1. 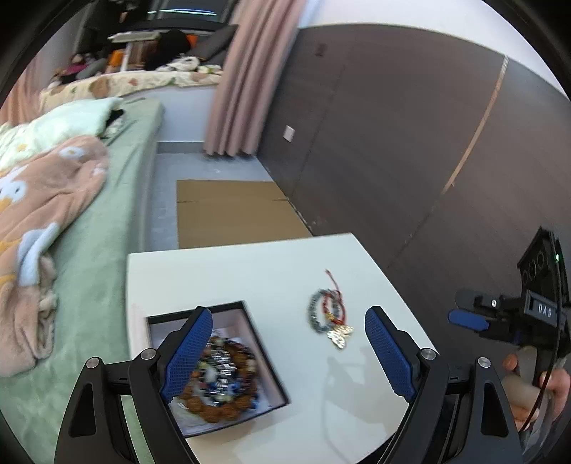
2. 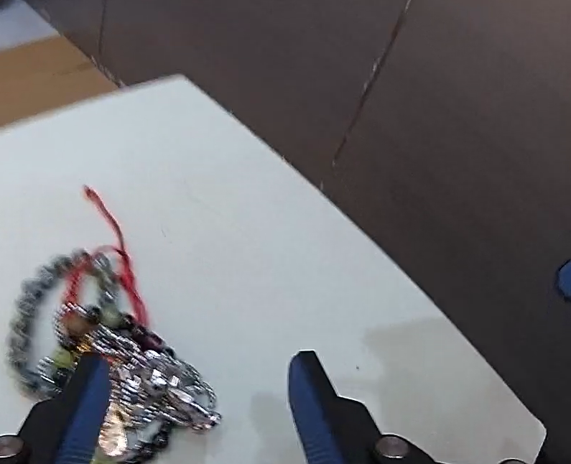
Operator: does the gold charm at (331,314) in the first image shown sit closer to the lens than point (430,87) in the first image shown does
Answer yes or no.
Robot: Yes
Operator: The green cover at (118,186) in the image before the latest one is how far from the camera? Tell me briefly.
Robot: Estimated at 37.4 cm.
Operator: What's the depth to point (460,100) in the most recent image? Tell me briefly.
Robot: It's about 53.3 cm away.
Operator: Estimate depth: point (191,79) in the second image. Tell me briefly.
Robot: It's 86.3 cm away.
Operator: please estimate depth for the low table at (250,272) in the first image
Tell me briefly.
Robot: Somewhere near 32.7 cm.
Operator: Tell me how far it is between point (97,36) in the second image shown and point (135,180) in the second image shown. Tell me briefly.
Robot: That's roughly 102.0 cm.
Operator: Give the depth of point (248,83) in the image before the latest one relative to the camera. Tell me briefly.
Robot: Estimated at 115.2 cm.
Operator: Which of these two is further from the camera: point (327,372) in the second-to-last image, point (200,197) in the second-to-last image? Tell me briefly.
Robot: Point (200,197) in the second-to-last image lies farther out.
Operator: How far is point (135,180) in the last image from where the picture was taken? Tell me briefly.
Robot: Its depth is about 24.7 cm.
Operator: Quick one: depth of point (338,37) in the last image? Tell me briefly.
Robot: About 61.4 cm from the camera.
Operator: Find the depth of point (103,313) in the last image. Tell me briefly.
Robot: The depth is 18.0 cm.
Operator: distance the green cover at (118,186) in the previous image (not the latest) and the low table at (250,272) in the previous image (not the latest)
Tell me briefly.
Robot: ~37.4 cm
